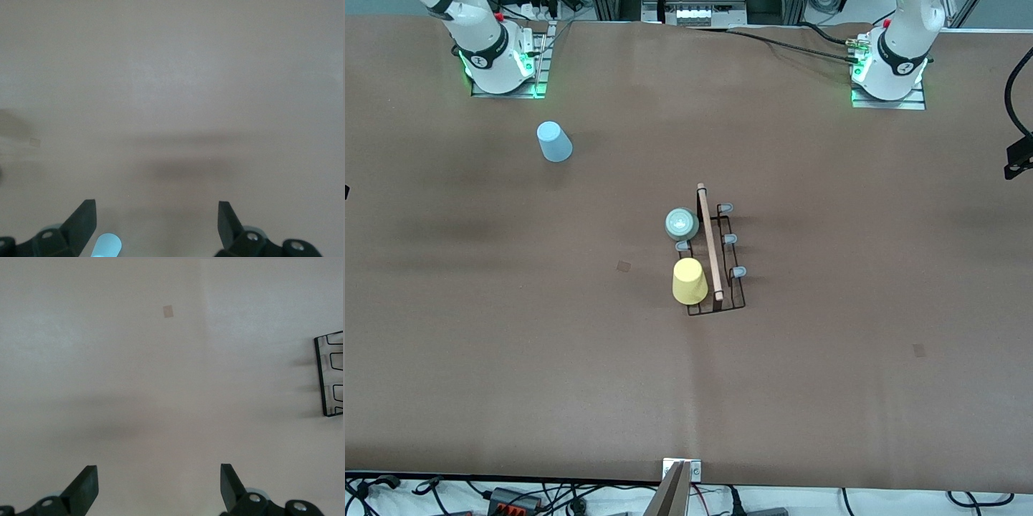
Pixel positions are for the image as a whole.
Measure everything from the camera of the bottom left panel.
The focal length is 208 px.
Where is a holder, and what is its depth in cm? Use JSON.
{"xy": [329, 374], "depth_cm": 56.8}
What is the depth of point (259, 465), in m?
0.61
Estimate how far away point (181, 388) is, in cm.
57.5
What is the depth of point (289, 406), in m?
0.58
